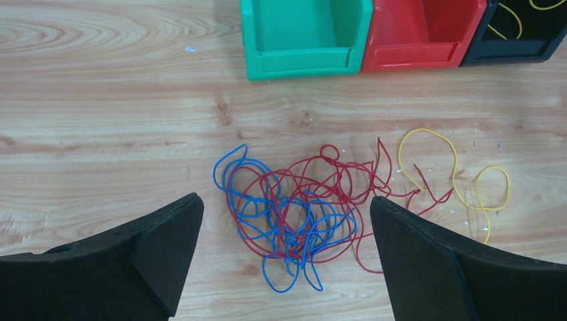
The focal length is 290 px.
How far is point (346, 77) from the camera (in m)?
0.338
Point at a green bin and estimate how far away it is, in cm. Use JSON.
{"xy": [303, 35], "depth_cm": 33.5}
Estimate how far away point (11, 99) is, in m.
0.286
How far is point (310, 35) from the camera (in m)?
0.337
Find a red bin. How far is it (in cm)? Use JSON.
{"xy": [422, 29], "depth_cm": 35.6}
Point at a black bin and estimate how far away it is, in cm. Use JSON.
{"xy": [493, 49], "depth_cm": 32.3}
